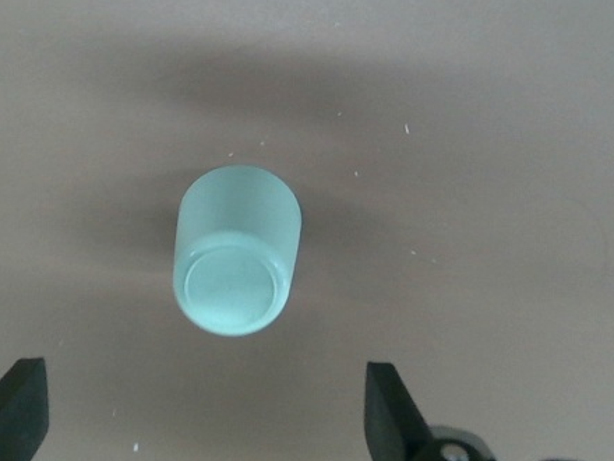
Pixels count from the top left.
Question: What's the forward offset of the light blue cup at 239,211 from the fingertips along the tool axis (m)? Just the number.
Answer: 0.118

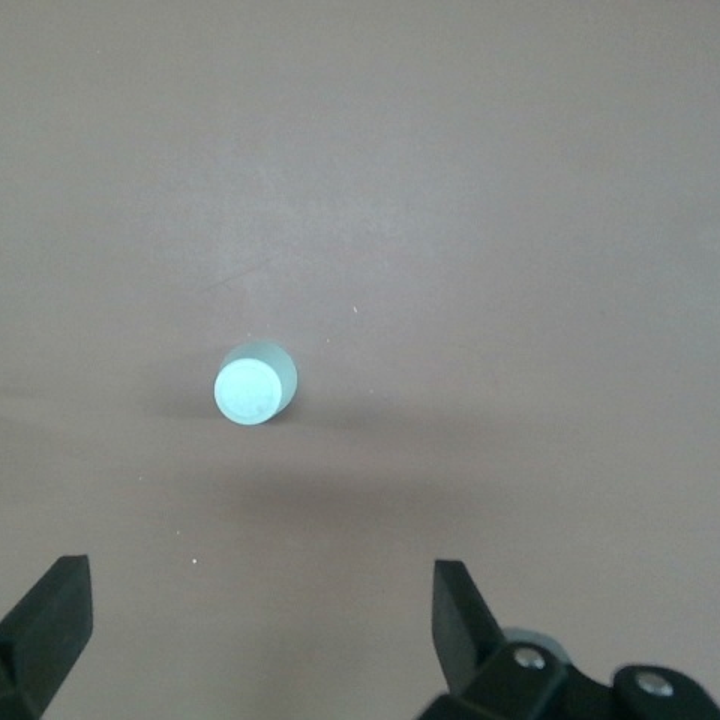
Question: What's the forward offset of the light blue cup at 254,389 from the fingertips along the tool axis (m)? Just the number.
Answer: 0.322

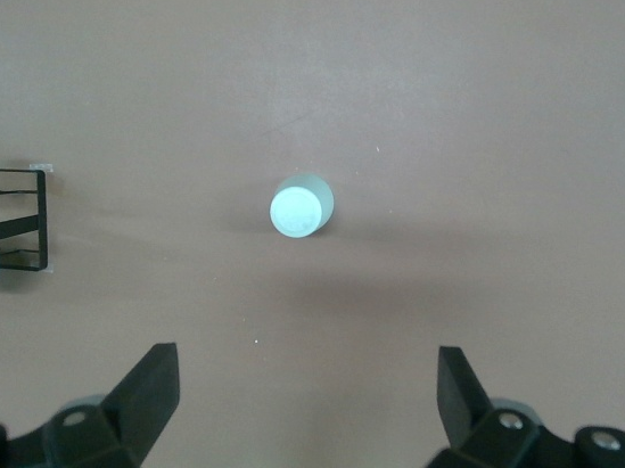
Question: What's the forward offset of the light blue cup at 302,205 from the fingertips along the tool axis (m)? Just the number.
Answer: 0.319

